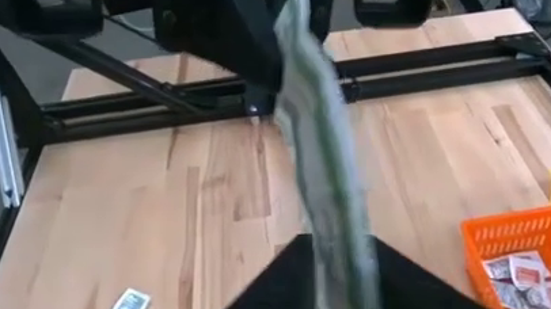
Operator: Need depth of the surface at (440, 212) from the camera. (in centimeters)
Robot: About 48.3 cm from the camera.
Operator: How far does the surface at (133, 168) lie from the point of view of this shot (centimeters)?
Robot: 59.3 cm.
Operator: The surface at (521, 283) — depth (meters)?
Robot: That's 0.402 m.
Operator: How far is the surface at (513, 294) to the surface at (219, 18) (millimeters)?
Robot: Looks like 390 mm.
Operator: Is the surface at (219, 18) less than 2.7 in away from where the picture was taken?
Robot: No
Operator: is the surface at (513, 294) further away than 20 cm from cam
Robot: Yes
